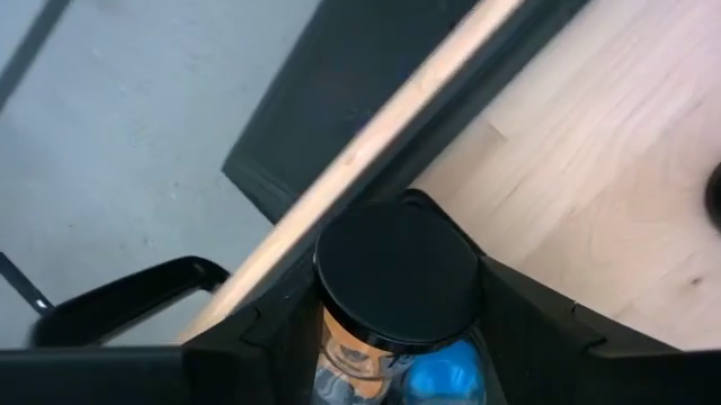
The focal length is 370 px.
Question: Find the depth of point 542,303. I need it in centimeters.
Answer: ~7.4 cm

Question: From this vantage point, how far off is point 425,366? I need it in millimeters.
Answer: ~148 mm

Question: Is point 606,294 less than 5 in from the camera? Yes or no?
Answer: no

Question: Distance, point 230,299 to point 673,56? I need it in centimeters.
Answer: ~23.4 cm

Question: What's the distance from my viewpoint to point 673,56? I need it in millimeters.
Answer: ~154 mm

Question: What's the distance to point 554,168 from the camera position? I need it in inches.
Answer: ~6.5 in

